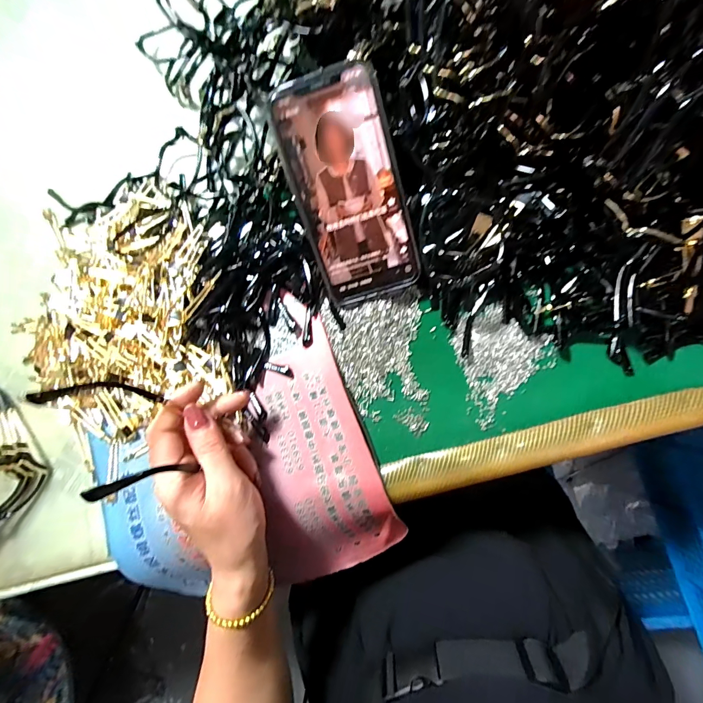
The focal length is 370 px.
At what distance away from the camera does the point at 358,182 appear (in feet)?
0.890

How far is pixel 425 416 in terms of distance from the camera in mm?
301

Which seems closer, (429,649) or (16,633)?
(429,649)

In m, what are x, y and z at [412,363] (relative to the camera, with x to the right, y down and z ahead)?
(0.052, 0.010, 0.309)

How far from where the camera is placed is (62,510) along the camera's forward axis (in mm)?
348

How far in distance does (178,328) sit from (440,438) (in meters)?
0.245

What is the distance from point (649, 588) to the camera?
70.4 centimetres

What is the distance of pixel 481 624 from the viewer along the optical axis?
1.063 feet

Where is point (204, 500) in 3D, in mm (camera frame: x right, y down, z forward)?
(-100, 101, 248)

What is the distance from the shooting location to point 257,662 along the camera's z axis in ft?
0.934

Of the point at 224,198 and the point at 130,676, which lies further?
the point at 130,676

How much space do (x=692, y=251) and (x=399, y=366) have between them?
0.218 m

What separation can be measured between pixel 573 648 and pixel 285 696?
24.3 centimetres

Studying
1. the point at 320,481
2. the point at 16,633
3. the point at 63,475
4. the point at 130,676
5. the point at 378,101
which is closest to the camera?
the point at 378,101

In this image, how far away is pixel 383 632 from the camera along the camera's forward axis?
0.342 m

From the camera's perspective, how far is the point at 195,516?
0.245m

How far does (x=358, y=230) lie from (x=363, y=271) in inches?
1.26

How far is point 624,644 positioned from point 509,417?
0.825 feet

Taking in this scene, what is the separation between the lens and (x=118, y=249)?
0.354 metres

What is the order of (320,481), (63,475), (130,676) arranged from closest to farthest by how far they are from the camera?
(320,481) < (63,475) < (130,676)

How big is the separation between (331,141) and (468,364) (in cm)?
19.8

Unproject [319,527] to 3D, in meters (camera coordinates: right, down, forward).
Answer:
(-0.027, 0.149, 0.309)

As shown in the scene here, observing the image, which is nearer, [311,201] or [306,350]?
[311,201]
